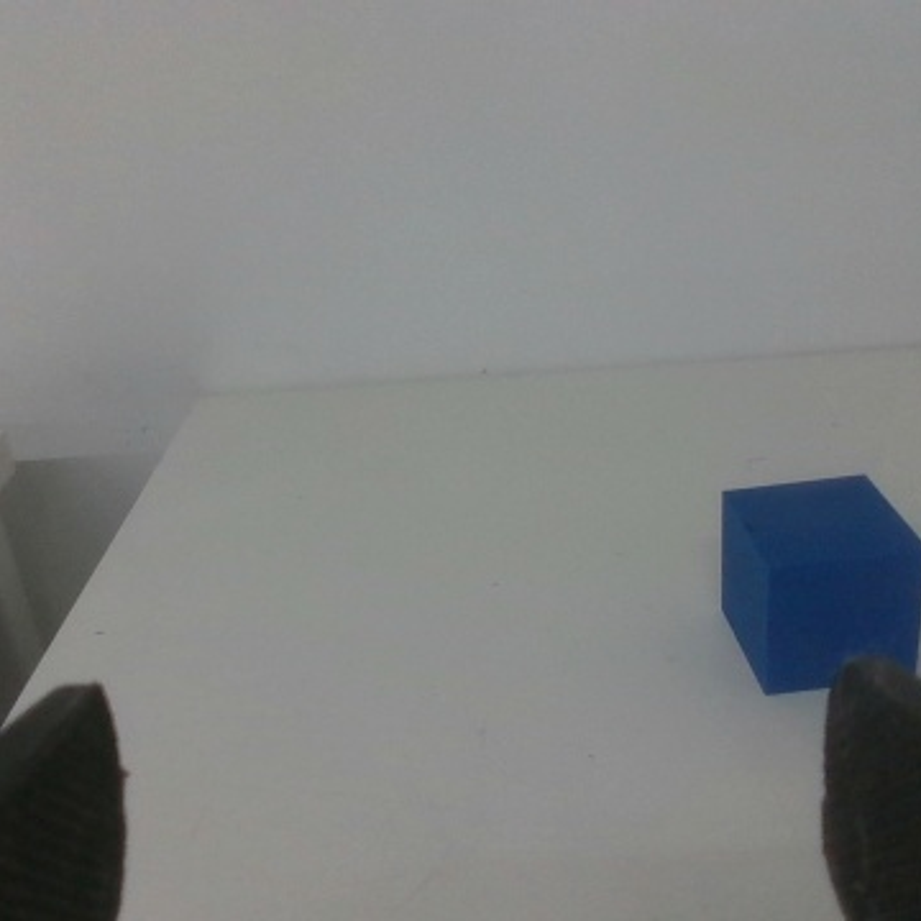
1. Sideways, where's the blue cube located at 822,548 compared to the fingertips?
11.6 cm to the right
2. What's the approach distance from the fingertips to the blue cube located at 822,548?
23.2 cm
